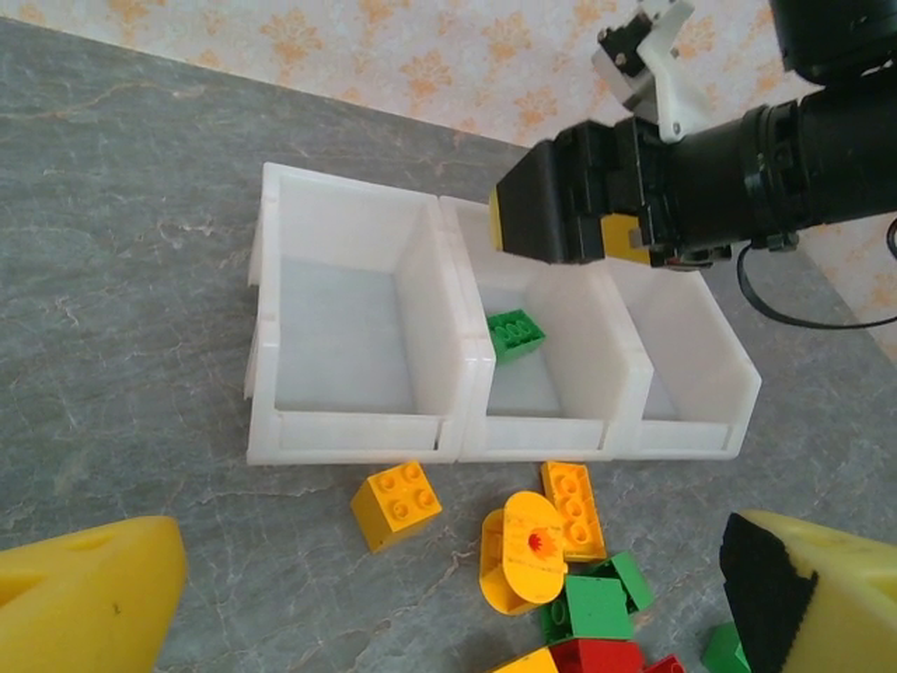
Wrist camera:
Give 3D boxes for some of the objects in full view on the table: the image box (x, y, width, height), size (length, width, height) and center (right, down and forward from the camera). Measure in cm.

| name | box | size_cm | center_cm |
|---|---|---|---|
| white plastic bin | [245, 164, 239, 300] | [17.4, 12.6, 7.9] | [-6.0, -0.7, 34.6] |

